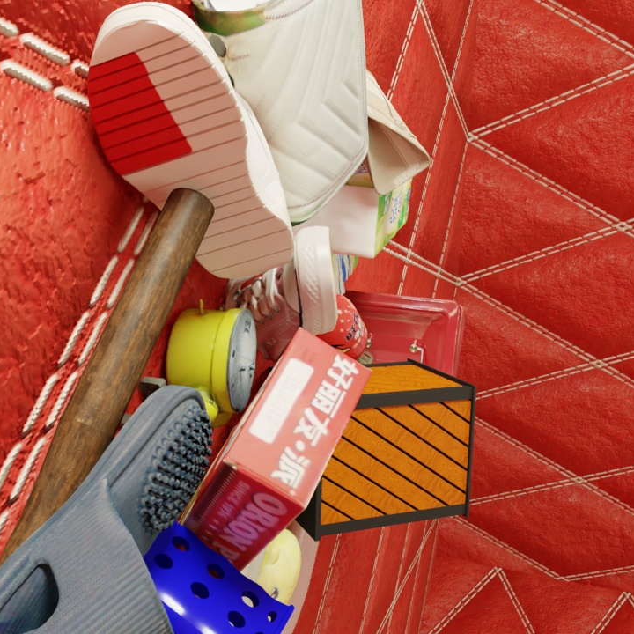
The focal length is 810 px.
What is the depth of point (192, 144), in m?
0.505
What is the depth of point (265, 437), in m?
0.564
